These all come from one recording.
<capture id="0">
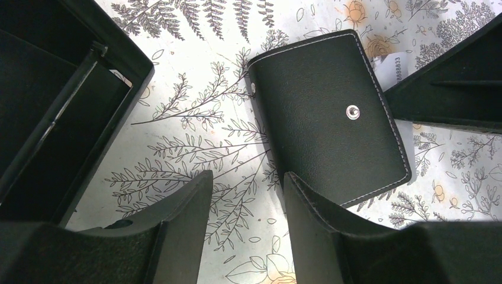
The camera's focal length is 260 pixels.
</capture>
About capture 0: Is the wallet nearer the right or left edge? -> right
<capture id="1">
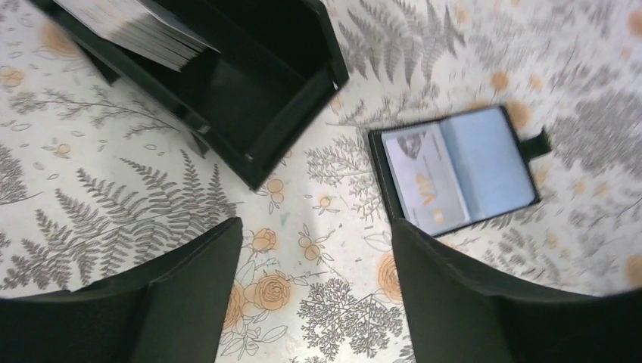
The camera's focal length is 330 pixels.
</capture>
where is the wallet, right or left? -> right
